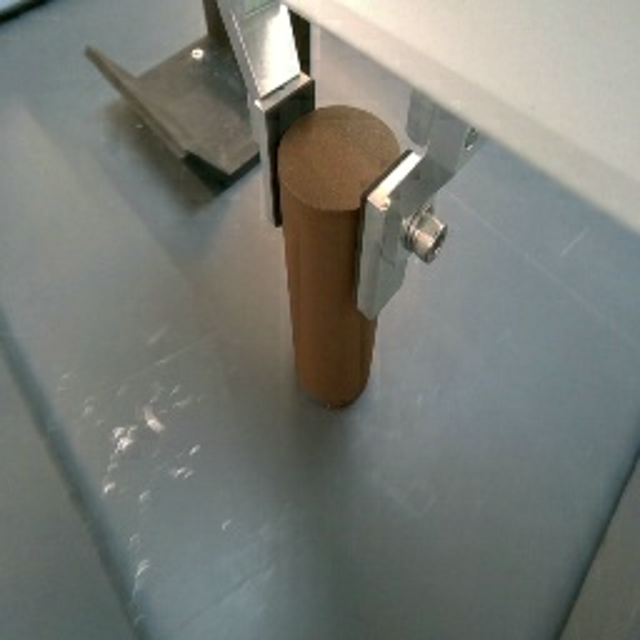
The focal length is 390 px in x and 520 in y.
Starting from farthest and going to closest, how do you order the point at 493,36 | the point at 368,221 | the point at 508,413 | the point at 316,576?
the point at 508,413 > the point at 316,576 > the point at 368,221 > the point at 493,36

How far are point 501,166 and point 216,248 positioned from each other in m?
0.201

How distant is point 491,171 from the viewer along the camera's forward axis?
271 millimetres

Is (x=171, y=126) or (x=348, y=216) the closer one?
(x=348, y=216)

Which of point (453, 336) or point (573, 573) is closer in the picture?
point (573, 573)

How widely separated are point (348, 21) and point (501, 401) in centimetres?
16.4

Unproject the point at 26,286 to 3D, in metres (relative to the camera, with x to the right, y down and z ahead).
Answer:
(-0.171, -0.015, 0.231)

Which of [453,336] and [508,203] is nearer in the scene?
[453,336]

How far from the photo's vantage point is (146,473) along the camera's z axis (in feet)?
0.607

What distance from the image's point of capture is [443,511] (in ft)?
0.582

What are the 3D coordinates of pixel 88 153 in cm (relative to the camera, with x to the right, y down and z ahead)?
(-16.2, -9.0, 28.0)

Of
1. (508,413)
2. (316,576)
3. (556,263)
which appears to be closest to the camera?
(316,576)

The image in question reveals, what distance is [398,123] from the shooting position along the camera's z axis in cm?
29.2

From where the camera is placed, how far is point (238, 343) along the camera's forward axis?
21.4 cm

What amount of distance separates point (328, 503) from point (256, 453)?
0.128 ft

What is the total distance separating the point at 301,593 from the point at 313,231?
0.379 ft

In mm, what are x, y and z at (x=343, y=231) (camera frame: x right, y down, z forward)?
(10, -21, 122)

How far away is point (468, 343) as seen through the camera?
214mm

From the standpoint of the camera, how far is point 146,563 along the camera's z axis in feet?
0.554

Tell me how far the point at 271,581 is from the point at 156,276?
0.145m

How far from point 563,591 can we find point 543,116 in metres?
0.164

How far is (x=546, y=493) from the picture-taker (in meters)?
0.181

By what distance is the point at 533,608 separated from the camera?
0.530ft
